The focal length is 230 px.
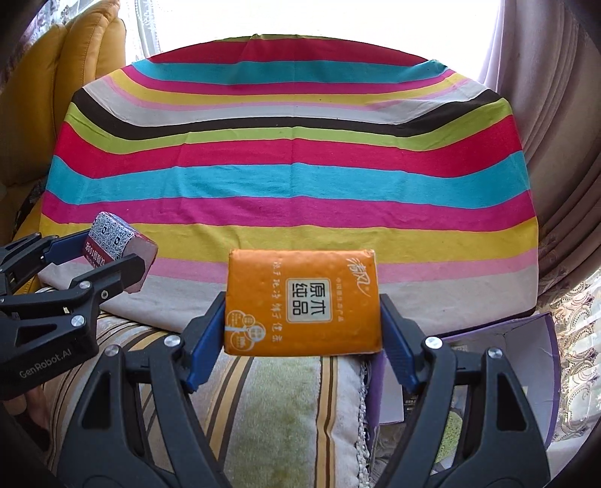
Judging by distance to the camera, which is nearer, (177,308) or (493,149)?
(177,308)

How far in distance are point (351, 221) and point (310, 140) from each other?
0.169 m

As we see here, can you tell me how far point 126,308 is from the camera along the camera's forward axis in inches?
7.09

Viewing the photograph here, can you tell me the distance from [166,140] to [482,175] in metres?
0.560

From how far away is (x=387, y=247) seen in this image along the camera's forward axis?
23.7 cm

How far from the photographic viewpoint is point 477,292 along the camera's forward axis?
0.678 feet

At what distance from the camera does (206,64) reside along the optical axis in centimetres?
44.1

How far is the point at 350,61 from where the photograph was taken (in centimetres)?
45.1

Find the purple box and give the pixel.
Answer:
(526, 337)

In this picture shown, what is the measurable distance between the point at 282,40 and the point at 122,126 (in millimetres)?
427

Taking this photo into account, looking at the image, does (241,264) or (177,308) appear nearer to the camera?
(241,264)

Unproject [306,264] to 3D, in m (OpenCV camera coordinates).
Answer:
(0.001, 0.014, 0.105)

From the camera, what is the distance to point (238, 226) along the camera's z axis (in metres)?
0.245

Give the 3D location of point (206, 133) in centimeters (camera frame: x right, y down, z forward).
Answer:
(-17.5, -17.9, 36.1)

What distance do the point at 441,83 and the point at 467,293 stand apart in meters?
0.469

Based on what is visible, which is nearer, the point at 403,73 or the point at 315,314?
the point at 315,314

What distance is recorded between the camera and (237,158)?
1.035ft

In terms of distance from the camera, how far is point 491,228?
0.259 m

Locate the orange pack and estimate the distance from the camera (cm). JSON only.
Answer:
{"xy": [302, 302], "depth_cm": 9.7}
